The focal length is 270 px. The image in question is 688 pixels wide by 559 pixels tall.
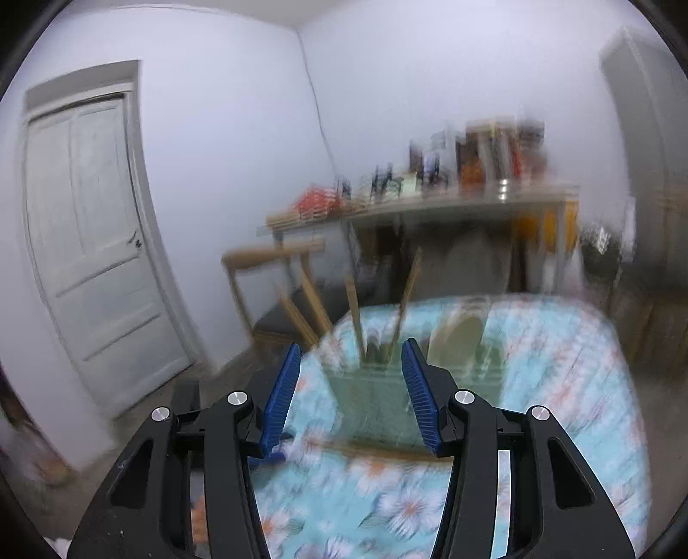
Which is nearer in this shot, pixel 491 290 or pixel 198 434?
pixel 198 434

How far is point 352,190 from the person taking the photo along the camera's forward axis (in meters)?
1.520

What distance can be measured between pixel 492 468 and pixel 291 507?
0.261 metres

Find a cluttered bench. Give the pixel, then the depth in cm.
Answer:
[452,201], 65.4 cm

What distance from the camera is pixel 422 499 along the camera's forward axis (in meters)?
0.182

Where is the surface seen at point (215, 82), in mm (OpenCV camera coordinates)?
(-966, -1432, 1284)

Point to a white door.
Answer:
[94,240]

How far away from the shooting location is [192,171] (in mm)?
1275

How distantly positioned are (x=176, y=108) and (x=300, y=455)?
1.862m

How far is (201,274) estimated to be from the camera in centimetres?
136.6

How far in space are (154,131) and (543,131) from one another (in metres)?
2.488

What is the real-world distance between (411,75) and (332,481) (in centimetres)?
231.6

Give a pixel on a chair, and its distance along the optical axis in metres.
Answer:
[275,283], 1.815 metres

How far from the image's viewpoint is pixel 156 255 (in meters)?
1.244

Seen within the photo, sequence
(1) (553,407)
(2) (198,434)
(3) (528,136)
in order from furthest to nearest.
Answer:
1. (3) (528,136)
2. (1) (553,407)
3. (2) (198,434)

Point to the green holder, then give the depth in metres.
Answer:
[387,387], 0.229 metres

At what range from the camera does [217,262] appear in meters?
1.451

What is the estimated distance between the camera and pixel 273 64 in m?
1.660

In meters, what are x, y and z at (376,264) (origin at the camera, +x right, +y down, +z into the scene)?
(0.118, -0.090, 1.266)

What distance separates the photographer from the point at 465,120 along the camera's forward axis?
1515mm

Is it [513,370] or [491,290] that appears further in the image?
[491,290]
